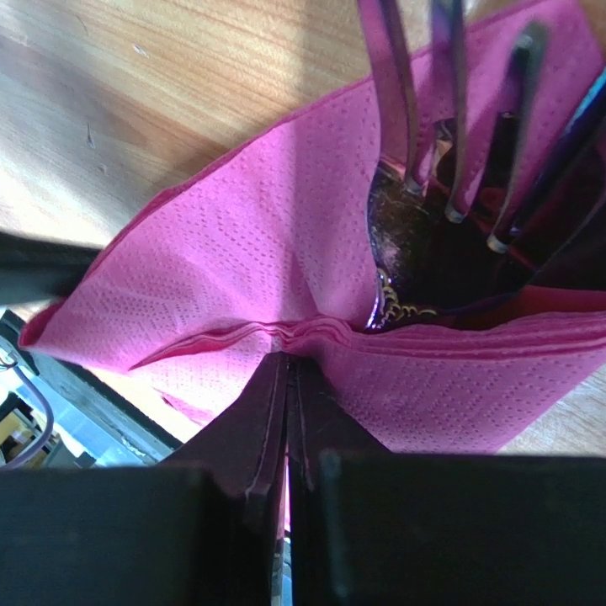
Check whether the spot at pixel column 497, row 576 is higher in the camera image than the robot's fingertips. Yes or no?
No

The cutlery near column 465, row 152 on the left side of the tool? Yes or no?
No

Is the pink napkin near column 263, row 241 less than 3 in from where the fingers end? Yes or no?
Yes

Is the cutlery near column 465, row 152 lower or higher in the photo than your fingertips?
Higher

